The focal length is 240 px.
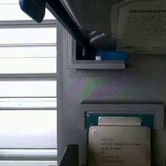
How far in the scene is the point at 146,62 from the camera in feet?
0.56

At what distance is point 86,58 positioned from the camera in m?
0.15

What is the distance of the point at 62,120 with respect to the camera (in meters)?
0.18

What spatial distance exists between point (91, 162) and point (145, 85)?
6.5 cm

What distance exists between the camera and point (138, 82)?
0.17m

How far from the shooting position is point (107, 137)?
0.16m

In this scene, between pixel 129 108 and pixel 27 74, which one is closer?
pixel 129 108

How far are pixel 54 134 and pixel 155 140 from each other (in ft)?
0.25

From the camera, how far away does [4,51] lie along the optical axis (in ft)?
0.63

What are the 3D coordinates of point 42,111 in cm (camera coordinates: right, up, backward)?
(-3.1, -2.2, -19.0)

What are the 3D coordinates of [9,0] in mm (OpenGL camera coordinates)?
(-56, 63, -190)

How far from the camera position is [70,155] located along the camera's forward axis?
0.426 ft

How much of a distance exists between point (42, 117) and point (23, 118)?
0.050 ft

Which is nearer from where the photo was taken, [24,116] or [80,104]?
[80,104]

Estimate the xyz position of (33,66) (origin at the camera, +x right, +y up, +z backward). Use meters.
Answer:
(-0.037, 0.013, -0.189)

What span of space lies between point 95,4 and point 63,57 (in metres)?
0.12

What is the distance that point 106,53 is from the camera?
15.2 cm

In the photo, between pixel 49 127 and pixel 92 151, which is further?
pixel 49 127

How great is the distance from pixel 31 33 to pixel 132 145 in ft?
0.36

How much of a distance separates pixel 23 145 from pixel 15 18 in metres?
0.10

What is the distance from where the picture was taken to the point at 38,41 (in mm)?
188
